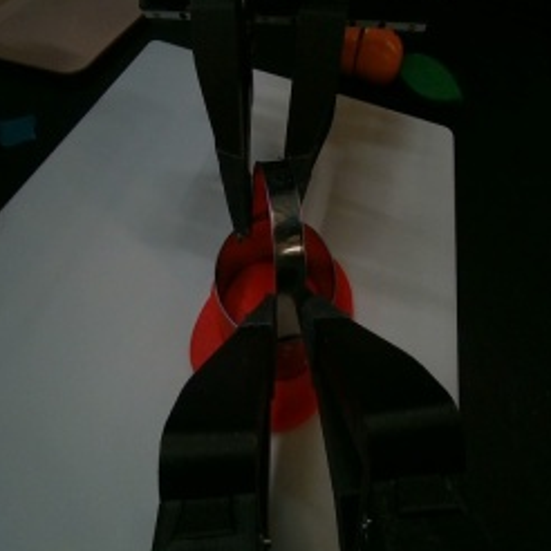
Of the two, the point at (493, 411) and the point at (77, 86), which one is farther back?
point at (77, 86)

distance from camera to the point at (294, 538)? Use centimeters. Digits only.
14.2

Estimate the distance from the camera to the point at (162, 52). Use centimeters. Digits only.
30.1

Which lies at the greater depth: the point at (419, 180) or the point at (274, 467)?
point at (419, 180)

If I'm looking through this camera, how far away is the point at (321, 489)? Use centimeters. Digits only.
15.1

what's the real distance the point at (274, 467) to the point at (77, 86)
Use centimeters. Digits only.
26.6

How much is the distance from the point at (294, 538) to the point at (321, 489)? Use centimeters. Digits only.
1.9

